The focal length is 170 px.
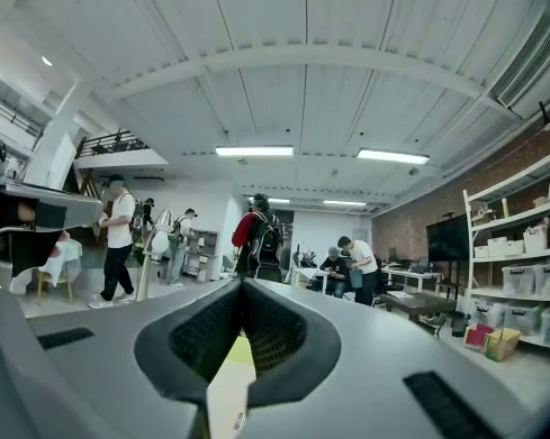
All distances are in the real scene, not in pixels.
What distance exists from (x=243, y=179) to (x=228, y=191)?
0.529 meters

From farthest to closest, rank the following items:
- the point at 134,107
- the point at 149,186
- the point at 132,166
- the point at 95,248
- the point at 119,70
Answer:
1. the point at 149,186
2. the point at 132,166
3. the point at 95,248
4. the point at 134,107
5. the point at 119,70

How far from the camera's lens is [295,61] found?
115.0 cm

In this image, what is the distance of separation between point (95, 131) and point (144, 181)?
323.6 cm

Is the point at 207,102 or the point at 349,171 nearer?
the point at 207,102

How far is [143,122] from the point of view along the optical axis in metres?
2.044

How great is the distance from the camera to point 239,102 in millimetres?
1879

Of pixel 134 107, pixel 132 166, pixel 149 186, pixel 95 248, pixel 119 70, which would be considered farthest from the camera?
pixel 149 186

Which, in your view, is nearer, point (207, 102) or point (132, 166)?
point (207, 102)

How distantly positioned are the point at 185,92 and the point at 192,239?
3.389 m

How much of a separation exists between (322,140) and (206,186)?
129.74 inches

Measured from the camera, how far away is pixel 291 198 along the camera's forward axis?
5.036 m

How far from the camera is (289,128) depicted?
2370 mm

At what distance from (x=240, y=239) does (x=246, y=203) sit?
436.8cm

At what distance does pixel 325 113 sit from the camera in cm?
202.4

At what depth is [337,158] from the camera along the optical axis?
10.114 ft

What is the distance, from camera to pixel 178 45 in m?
0.995

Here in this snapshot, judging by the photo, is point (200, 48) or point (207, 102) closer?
point (200, 48)

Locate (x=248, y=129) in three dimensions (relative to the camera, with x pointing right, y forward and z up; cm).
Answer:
(-40.1, 243.9, 143.7)

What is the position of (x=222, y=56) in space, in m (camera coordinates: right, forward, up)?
(-0.458, 1.153, 1.595)

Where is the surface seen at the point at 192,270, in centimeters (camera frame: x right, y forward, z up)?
(-201.0, 388.8, -132.3)

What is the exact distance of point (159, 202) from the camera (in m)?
4.261

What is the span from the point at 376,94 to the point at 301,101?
0.923 meters
